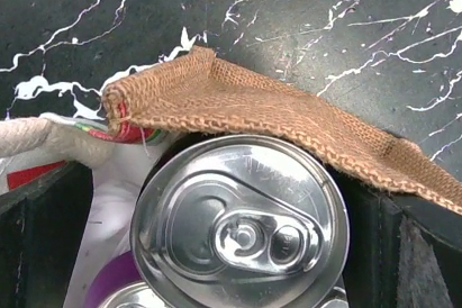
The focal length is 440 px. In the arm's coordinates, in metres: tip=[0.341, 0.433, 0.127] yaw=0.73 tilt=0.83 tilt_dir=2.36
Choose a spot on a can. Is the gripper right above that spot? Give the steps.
Can: pixel (239, 226)
Spot straight below the gripper: (210, 165)
Offset right in the picture: about 0.011 m
Offset up in the picture: about -0.011 m
Picture right, in the arm's axes = (cos(yaw), sin(yaw)) = (cos(0.73), sin(0.73)) = (0.745, 0.667)
Picture up, in the arm's axes = (-sin(yaw), cos(yaw)) = (-0.667, 0.745)
Move = offset right * picture right + offset up * picture up = 0.011 * (0.745, 0.667) + (-0.011) * (-0.667, 0.745) = (0.016, -0.001) m
Target = tip + move = (0.341, 0.433) + (0.016, -0.001) = (0.357, 0.432) m
Distance to move = sqrt(0.016^2 + (-0.001)^2) = 0.016 m
Lined up (within 0.02 m)? 0.016 < 0.02, so yes
